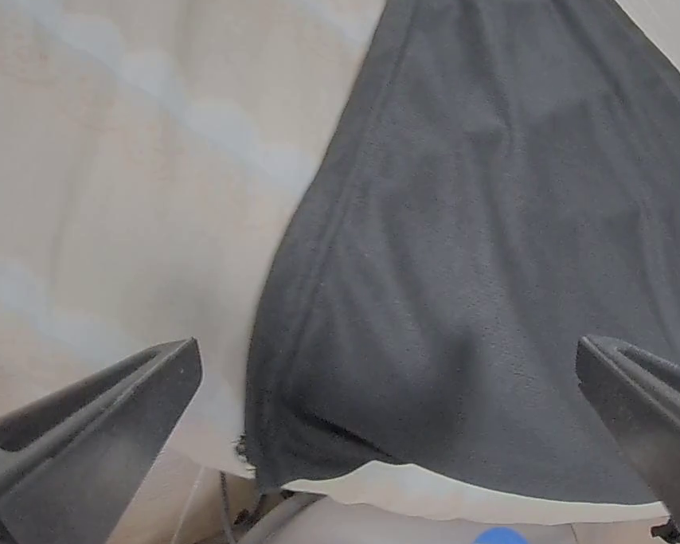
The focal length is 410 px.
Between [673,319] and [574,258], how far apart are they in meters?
0.107

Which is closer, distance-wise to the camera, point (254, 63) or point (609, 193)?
point (254, 63)

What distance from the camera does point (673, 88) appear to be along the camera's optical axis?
30.2cm

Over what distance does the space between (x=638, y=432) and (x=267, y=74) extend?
0.150 meters

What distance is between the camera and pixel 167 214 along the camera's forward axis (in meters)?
0.118

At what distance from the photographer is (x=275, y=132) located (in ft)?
0.444

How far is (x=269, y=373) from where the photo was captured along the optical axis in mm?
126

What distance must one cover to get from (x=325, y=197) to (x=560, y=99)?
0.156 m

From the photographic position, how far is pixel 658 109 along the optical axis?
0.266 meters

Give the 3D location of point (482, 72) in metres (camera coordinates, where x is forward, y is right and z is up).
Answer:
(0.174, 0.068, 0.092)

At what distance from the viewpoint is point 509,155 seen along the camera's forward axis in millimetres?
167

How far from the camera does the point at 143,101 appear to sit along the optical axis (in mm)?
116

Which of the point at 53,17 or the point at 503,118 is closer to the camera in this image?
the point at 53,17

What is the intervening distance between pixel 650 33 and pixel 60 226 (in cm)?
54.4

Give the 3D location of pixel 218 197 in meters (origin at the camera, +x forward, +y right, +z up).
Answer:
(0.125, -0.037, 0.021)

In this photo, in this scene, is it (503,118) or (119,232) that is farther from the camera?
(503,118)

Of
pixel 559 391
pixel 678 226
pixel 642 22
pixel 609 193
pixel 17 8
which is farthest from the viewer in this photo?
pixel 642 22

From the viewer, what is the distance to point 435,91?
0.159 meters

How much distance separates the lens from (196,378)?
10.7 cm

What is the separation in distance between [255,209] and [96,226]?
0.048 meters

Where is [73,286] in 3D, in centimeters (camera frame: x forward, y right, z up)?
(10.8, -7.3, -0.8)

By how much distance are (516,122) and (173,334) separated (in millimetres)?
166

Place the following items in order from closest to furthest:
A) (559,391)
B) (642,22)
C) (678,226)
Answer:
1. (559,391)
2. (678,226)
3. (642,22)
